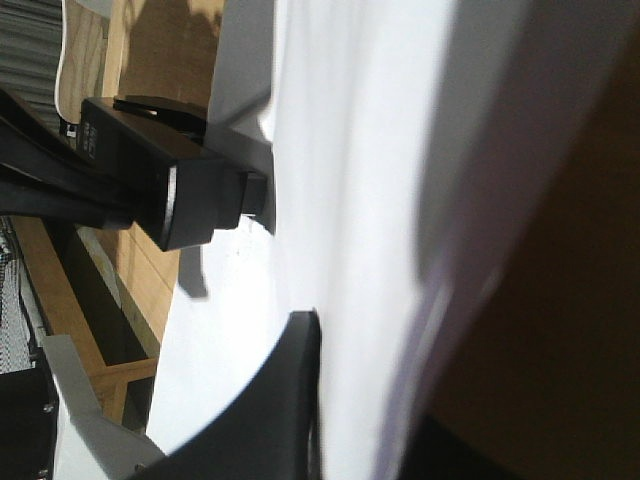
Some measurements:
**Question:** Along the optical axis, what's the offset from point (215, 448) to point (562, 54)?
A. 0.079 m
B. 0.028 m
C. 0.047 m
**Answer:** B

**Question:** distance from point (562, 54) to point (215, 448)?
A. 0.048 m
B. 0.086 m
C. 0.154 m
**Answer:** B

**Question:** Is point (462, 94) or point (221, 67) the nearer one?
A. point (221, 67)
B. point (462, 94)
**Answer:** B

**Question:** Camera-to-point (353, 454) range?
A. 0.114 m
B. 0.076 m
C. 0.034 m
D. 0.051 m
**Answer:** B

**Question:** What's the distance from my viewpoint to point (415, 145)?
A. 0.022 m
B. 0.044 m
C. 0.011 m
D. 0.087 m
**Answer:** D

